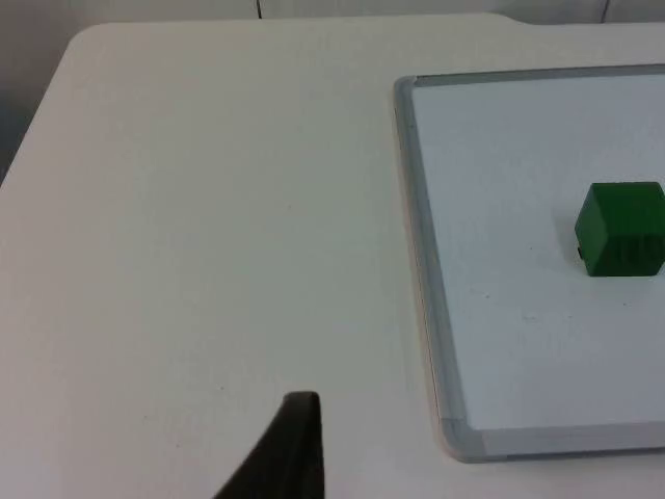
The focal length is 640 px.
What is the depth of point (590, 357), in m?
0.429
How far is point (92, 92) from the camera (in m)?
0.643
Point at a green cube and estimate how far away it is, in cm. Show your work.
Position in the image: (621, 229)
Edge pixels: (619, 182), (619, 276)
Apparent span = 276 - 182 = 94 px
True span: about 6.7 cm
Distance from the camera = focal length * true span / apparent span = 640 * 6.7 / 94 = 45.6 cm
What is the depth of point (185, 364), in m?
0.436
